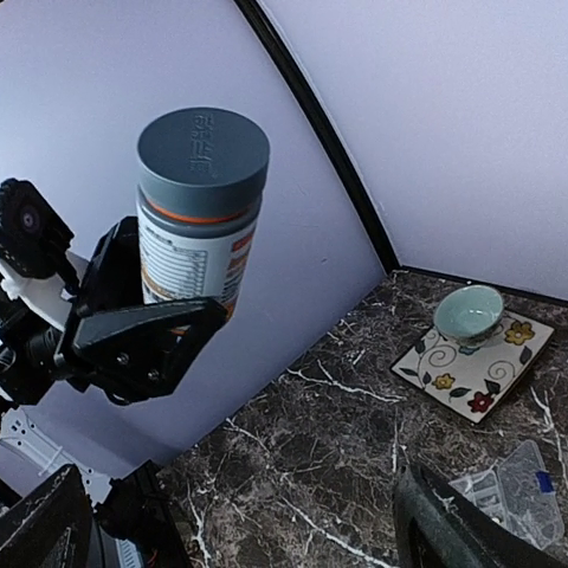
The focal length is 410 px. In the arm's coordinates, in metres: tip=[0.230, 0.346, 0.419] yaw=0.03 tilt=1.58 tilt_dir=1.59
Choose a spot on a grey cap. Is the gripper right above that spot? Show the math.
Grey cap: pixel (202, 154)
Spot straight below the gripper: below the picture
Gap right in the picture ≈ 0.023 m
Gap up in the picture ≈ 0.077 m
Picture right, in the arm's axes = (cos(yaw), sin(yaw)) = (cos(0.03), sin(0.03)) = (1.000, 0.030)
Picture up, in the arm's axes = (-sin(yaw), cos(yaw)) = (-0.030, 1.000)
Move = gap right · picture right + gap up · picture up = 0.023 · (1.000, 0.030) + 0.077 · (-0.030, 1.000) = (0.021, 0.078) m
Target = tip + move = (0.230, 0.346) + (0.021, 0.078) = (0.251, 0.424) m
Length of the move = √(0.021² + 0.078²) = 0.081 m
Lined up (within 0.02 m)? 0.081 ≥ 0.02, so no
